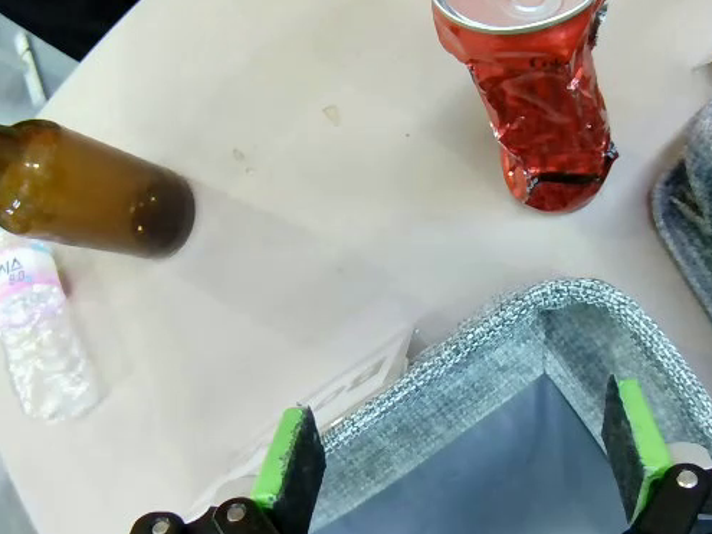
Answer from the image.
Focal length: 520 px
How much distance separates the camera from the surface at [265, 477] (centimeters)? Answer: It's about 10.4 centimeters away.
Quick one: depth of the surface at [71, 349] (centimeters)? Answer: Looks like 31.3 centimeters.
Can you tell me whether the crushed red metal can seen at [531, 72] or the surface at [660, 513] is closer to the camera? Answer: The surface at [660, 513], by the look of it.
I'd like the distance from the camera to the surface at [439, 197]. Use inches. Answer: 10.0 inches.
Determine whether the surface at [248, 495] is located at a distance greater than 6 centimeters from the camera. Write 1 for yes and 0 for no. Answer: 1
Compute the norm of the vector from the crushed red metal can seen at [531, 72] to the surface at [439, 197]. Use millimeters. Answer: 116 millimeters or so.
